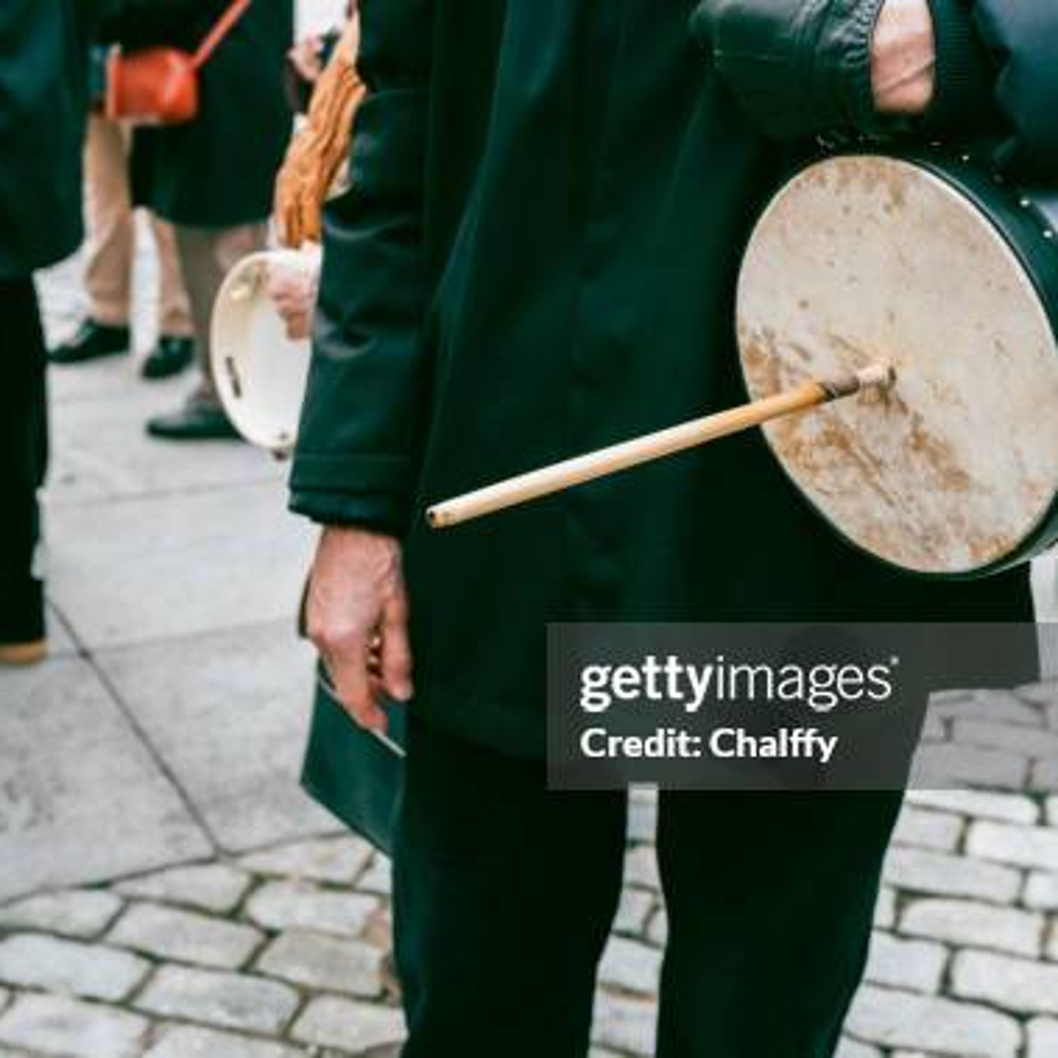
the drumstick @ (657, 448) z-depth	2.26 m
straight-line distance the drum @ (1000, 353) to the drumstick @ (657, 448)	0.29 m
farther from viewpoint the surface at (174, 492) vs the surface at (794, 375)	The surface at (174, 492)
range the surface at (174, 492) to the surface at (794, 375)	2.95 m
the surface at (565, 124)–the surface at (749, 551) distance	0.40 m
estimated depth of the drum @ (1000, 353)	2.24 m
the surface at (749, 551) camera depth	2.41 m
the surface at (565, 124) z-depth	2.41 m
